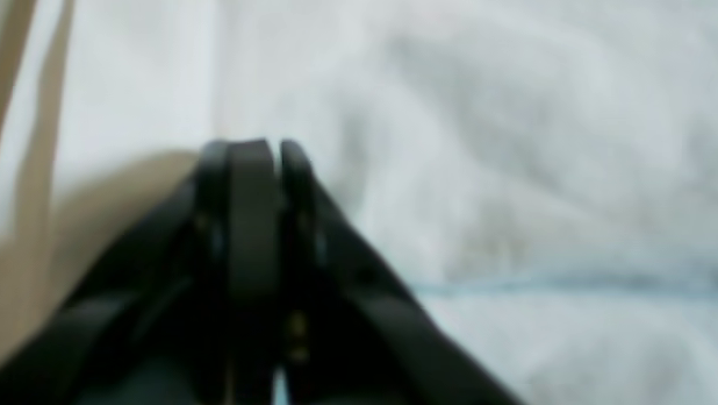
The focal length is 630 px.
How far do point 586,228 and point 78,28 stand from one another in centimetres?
12.1

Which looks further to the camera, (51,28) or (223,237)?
(51,28)

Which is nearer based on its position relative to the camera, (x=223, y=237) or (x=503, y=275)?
(x=223, y=237)

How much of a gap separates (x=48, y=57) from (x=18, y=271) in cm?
4.9

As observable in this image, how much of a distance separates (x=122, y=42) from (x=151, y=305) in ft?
0.269

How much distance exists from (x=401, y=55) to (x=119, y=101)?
0.215 ft

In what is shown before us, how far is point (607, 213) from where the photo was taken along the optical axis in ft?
0.485

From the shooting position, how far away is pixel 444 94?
14.9 cm

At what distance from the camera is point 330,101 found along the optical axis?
5.72 inches

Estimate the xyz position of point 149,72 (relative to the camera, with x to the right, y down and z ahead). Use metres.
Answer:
(-0.048, -0.030, 0.138)

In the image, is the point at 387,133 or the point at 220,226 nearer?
the point at 220,226

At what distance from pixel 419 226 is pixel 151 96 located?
6.6 centimetres

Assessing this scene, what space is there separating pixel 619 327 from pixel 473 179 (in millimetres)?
46

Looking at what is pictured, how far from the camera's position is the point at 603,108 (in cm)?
15.3

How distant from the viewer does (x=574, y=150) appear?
149 millimetres

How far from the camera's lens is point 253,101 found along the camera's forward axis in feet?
0.469

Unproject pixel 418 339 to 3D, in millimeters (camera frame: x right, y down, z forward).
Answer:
(7, 16, 77)

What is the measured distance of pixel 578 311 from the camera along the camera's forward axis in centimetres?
15.1

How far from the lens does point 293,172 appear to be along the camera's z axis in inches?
4.36

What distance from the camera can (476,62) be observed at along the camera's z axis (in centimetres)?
15.1

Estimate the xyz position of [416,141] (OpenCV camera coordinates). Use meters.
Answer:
(0.012, -0.014, 0.146)
